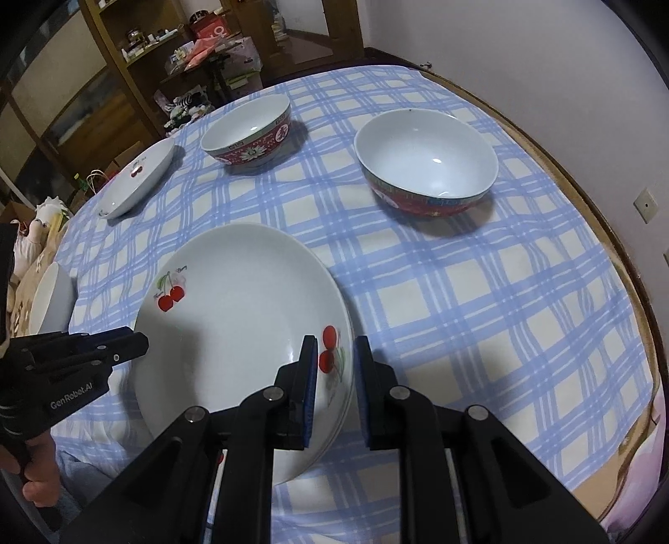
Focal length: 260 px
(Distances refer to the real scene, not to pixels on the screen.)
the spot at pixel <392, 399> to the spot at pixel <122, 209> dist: 41 centimeters
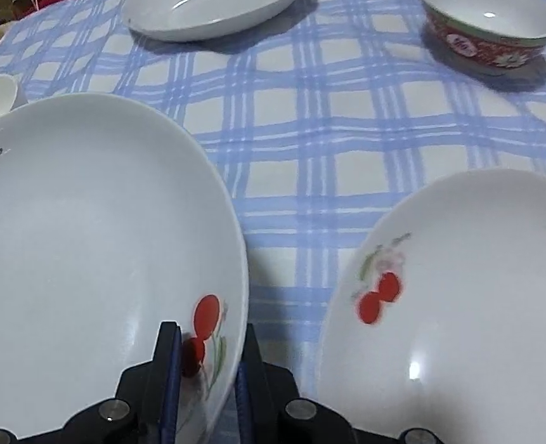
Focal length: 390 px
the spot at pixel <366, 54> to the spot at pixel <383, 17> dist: 8 centimeters
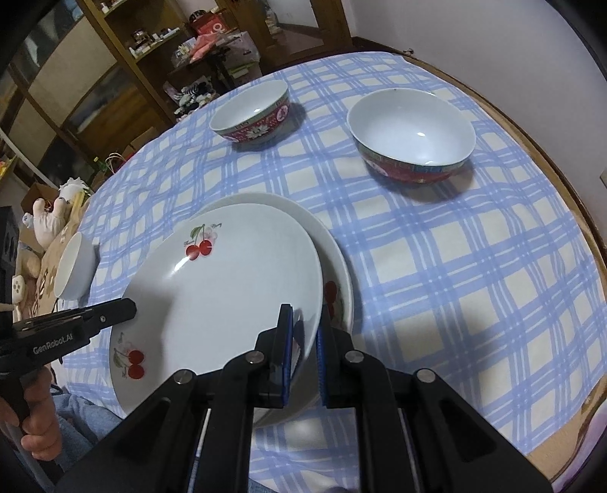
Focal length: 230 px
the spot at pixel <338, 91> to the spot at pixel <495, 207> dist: 26 centimeters
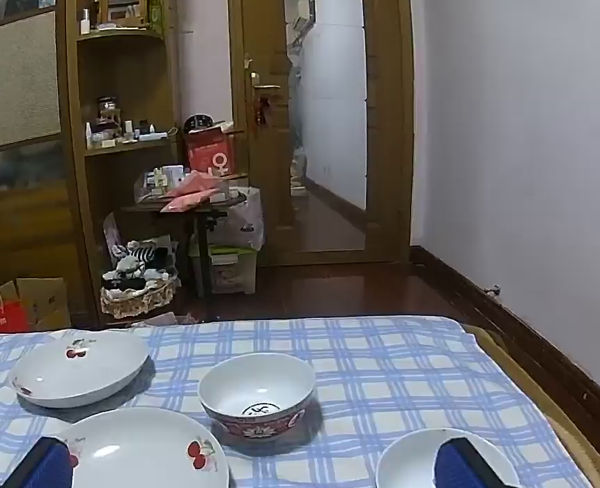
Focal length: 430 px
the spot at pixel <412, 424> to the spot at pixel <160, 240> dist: 151 centimeters
